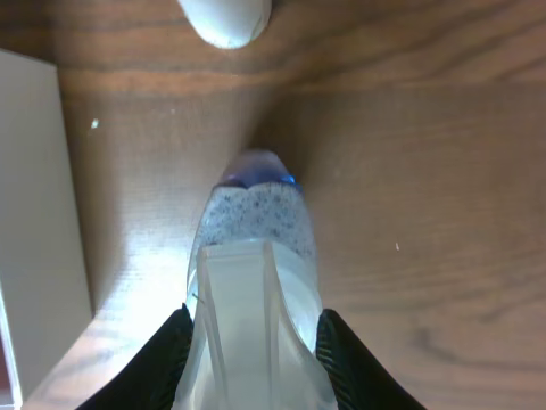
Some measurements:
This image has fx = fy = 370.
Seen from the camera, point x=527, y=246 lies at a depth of 11.1 inches.
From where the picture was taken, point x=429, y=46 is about 9.8 inches away.
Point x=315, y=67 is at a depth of 9.8 inches.
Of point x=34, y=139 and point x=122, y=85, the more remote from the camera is point x=122, y=85.
